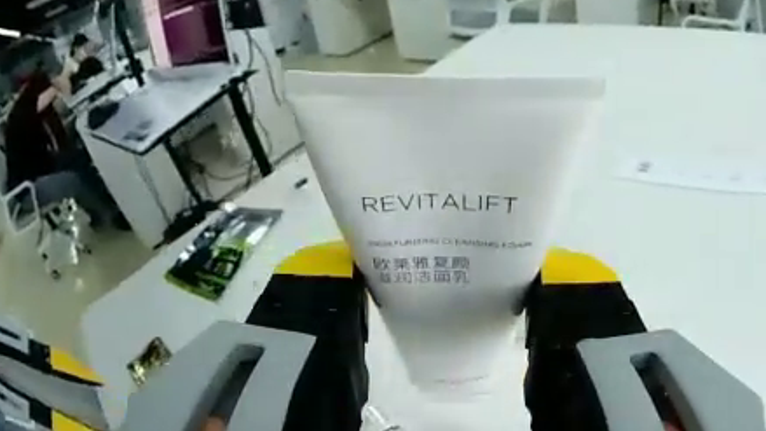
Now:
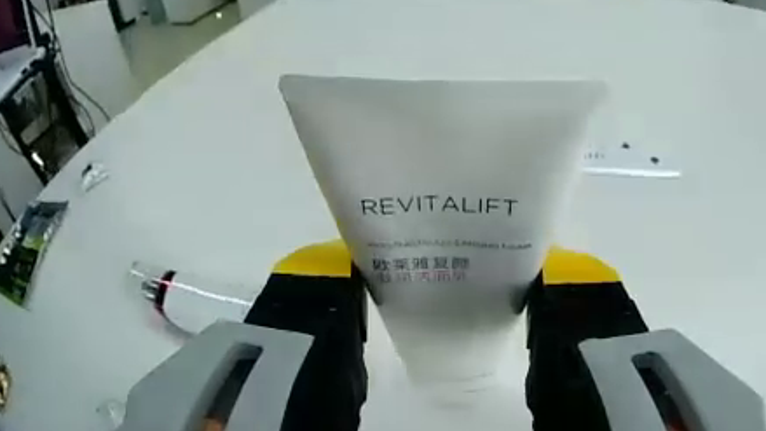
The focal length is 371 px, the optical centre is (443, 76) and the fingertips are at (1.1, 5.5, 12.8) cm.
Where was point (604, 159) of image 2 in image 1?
[739, 186]
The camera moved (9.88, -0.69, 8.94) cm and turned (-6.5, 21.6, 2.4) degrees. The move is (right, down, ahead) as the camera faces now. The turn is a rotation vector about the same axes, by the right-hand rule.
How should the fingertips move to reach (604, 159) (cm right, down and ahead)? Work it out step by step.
Match in image 1: (739, 186)
Lens distortion: too large to triangulate
Depth by eye: about 32.0 cm
Right of the camera: about 15.1 cm
Down from the camera: about 7.8 cm
From the fingertips = (right, down, depth) - fingertips = (15.1, 7.8, 32.0) - (1.1, 5.5, 12.8) = (14.0, 2.3, 19.2) cm
Would the fingertips close on that exact spot? no
